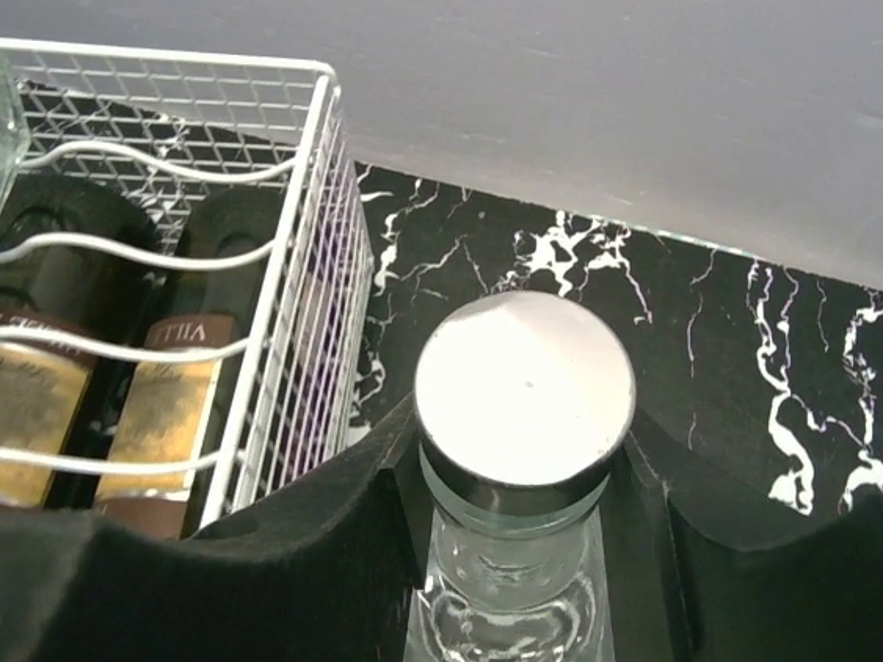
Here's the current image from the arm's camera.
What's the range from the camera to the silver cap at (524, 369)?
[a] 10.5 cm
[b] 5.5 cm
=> [a] 10.5 cm
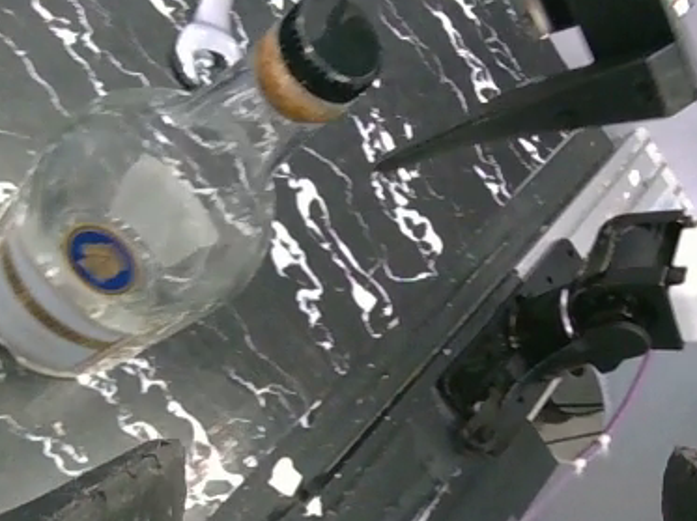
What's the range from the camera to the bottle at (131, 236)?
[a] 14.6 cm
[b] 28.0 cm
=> [b] 28.0 cm
